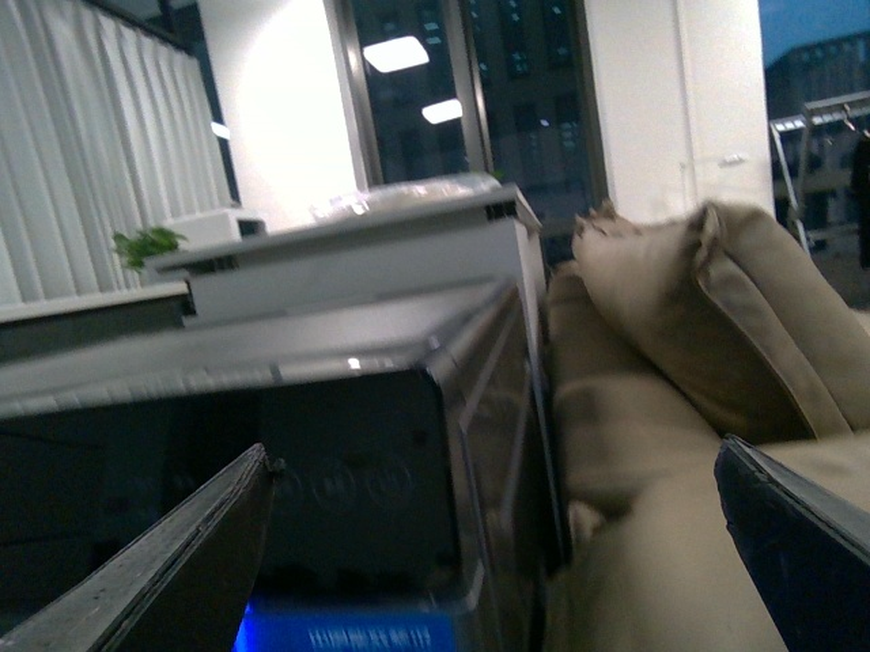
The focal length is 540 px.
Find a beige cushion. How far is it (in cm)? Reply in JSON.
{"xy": [706, 313], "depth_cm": 49.2}
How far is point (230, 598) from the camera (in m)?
0.083
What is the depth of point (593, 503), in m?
0.442
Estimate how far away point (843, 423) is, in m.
0.454
